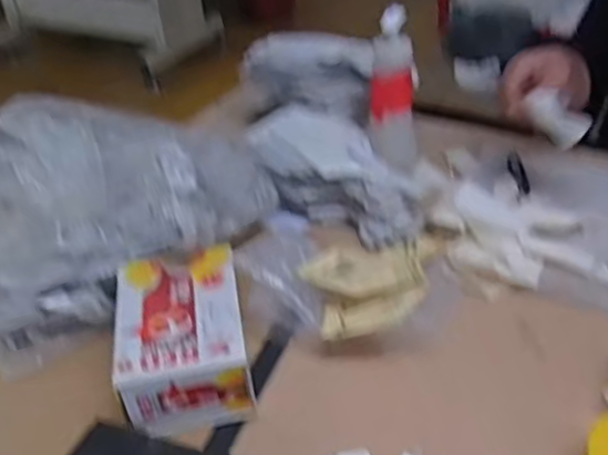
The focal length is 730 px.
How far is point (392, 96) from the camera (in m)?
0.84
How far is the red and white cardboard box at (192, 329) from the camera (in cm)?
63.9
